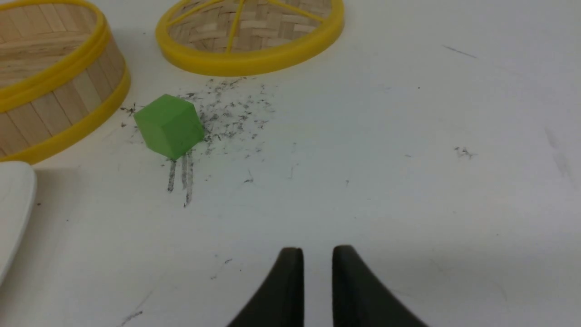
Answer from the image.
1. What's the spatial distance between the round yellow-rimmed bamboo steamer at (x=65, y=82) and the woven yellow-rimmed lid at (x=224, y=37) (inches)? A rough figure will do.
6 in
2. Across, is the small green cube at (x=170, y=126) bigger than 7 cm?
No
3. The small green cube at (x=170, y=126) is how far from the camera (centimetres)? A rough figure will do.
32 cm
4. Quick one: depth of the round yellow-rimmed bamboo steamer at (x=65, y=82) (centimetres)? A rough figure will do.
34 cm
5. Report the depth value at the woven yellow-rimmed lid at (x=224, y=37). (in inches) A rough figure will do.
17 in
